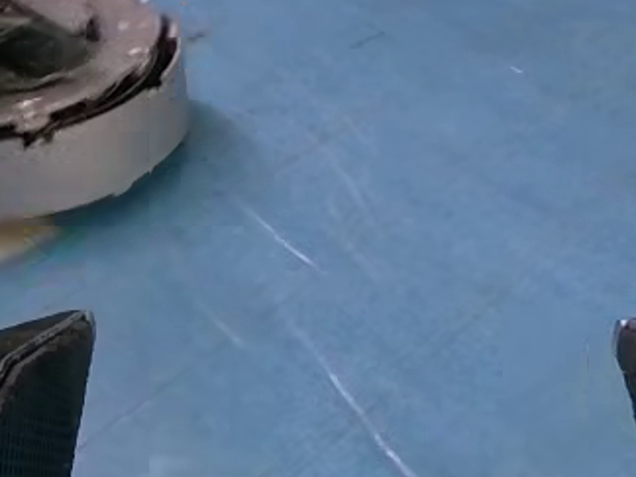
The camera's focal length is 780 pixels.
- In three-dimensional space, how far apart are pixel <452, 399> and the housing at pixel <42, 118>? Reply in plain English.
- 12.3 cm or so.
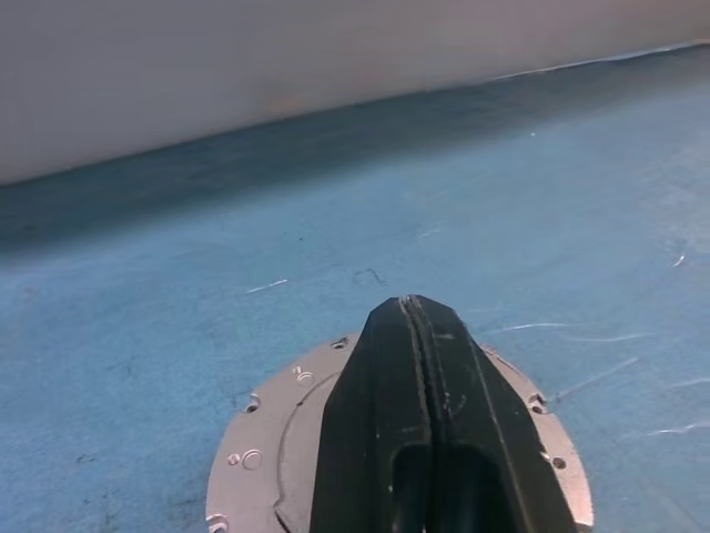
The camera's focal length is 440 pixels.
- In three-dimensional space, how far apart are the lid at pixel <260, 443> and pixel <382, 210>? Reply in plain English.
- 20.9 cm or so.
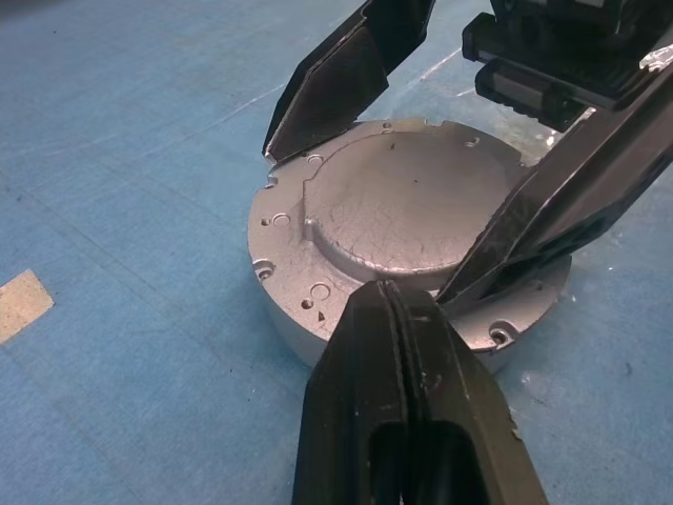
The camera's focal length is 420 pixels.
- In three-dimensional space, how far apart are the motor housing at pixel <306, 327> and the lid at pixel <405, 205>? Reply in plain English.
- 4.2 cm or so.
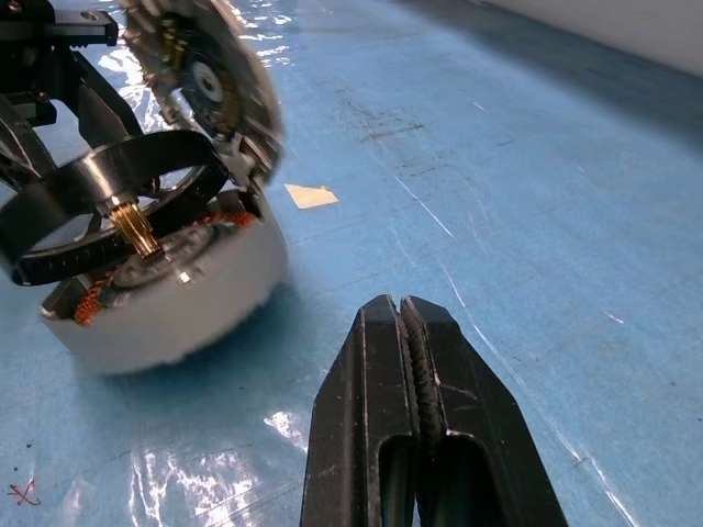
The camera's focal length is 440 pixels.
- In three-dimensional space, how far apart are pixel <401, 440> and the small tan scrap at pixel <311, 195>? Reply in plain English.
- 22.2 cm or so.
